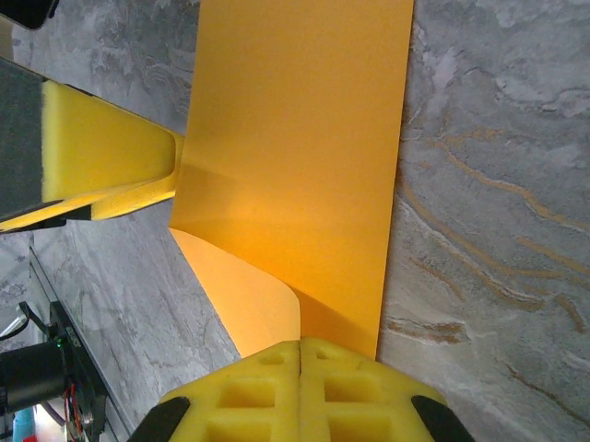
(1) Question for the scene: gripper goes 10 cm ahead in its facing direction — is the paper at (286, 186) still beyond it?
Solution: no
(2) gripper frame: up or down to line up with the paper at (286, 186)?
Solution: up
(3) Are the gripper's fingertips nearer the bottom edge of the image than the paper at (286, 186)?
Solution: yes
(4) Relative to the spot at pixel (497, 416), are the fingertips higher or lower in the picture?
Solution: higher
